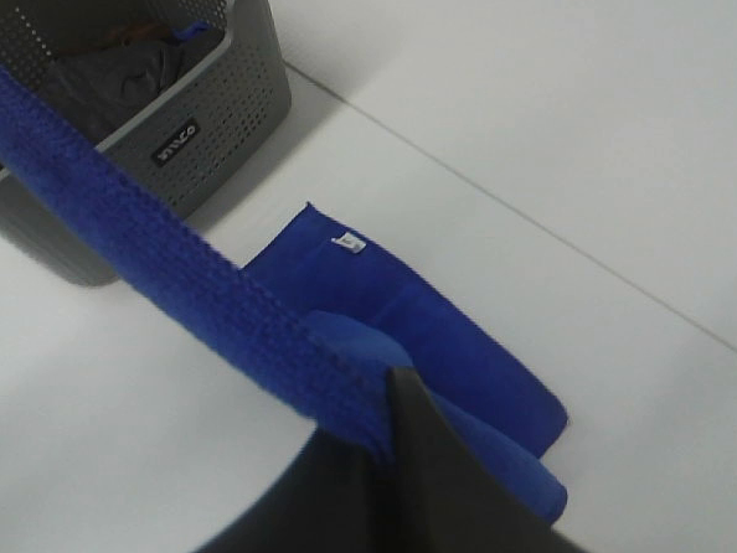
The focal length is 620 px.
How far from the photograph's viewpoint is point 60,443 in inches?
22.15

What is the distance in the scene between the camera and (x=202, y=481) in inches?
20.90

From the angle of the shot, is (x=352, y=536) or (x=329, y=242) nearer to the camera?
(x=352, y=536)

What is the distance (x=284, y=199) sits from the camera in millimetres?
646

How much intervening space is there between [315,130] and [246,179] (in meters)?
0.09

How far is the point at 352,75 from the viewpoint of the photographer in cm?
70.8

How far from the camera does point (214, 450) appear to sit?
541mm

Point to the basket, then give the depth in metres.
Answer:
(176,103), 0.544 metres

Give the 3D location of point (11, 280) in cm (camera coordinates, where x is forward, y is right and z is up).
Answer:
(65.1, -36.7, -0.4)

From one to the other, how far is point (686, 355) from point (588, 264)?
0.360 feet

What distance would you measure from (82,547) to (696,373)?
0.52m

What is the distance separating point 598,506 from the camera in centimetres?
48.8

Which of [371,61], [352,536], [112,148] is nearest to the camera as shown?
[352,536]

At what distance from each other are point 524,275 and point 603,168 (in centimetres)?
14.0

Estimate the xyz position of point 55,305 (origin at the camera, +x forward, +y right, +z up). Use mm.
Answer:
(629, -312, -29)

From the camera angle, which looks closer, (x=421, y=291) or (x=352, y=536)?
(x=352, y=536)

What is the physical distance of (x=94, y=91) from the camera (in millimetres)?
651

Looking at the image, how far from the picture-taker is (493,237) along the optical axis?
59.3 centimetres
